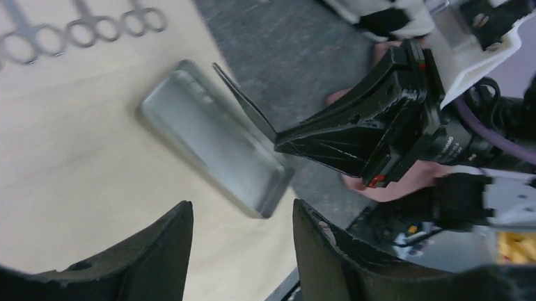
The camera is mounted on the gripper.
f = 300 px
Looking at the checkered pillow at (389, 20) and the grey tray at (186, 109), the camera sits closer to the grey tray.
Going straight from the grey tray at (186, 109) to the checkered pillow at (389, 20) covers 0.40 meters.
